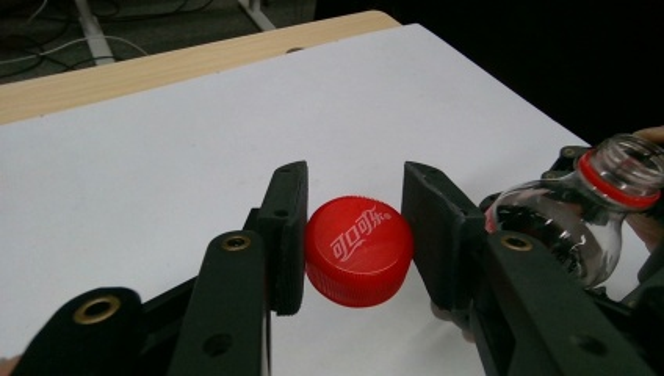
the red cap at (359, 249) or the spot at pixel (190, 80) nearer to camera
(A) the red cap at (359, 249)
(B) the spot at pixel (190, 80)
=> A
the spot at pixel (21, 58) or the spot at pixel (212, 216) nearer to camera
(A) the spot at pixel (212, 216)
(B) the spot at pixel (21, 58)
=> A
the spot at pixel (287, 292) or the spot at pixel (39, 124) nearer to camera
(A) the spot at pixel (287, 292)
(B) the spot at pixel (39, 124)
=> A
